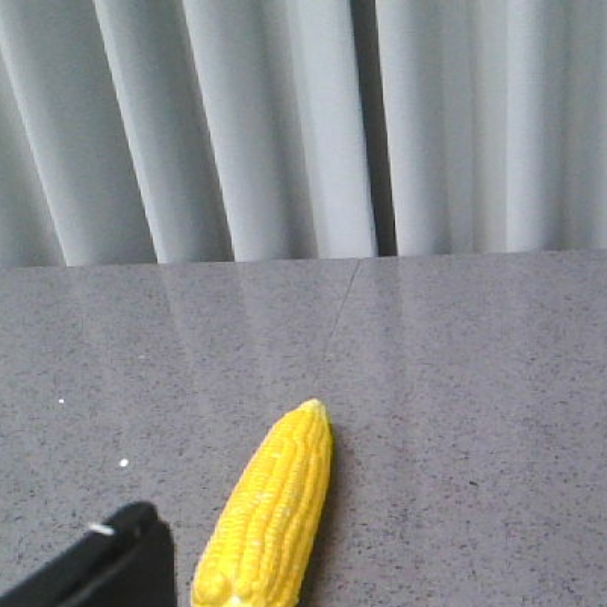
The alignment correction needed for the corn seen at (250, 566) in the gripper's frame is 72 mm to the left and 144 mm down.
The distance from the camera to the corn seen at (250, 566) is 342 mm.
